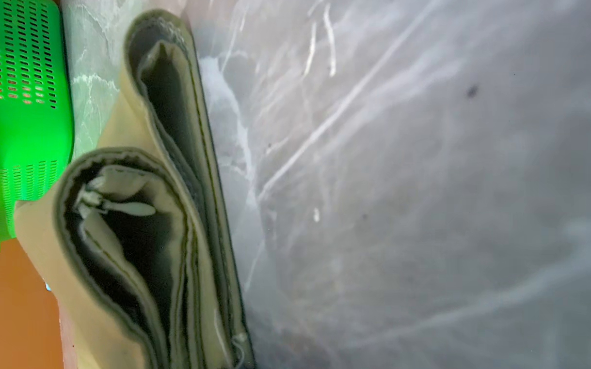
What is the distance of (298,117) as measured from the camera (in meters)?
0.077

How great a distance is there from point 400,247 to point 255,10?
66 mm

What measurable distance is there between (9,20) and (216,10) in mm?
360

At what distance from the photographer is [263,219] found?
0.087m

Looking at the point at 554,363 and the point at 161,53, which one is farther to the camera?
the point at 161,53

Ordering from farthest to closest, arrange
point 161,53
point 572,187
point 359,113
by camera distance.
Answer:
point 161,53, point 359,113, point 572,187

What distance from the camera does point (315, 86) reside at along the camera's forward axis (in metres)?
0.073

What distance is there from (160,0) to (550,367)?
156 mm

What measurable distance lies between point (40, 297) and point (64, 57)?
534 mm

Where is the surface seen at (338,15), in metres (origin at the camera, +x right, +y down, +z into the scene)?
(0.008, -0.031, 0.068)

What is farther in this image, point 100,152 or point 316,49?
point 100,152

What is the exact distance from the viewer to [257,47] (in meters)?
0.087

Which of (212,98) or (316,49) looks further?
(212,98)

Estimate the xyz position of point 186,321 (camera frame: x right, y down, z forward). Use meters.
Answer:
(-0.035, 0.041, 0.097)

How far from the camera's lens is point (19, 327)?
0.569 metres

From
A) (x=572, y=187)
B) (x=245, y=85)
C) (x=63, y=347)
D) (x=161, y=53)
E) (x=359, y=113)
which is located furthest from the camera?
(x=63, y=347)

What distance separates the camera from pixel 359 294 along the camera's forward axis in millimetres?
66

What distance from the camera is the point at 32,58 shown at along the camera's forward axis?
30.7 centimetres

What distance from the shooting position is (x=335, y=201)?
0.229 feet

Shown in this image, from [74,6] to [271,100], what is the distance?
1.099ft

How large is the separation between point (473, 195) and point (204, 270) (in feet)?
0.236

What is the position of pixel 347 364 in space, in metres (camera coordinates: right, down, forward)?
(0.010, 0.034, 0.068)

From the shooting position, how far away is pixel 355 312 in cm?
6.7
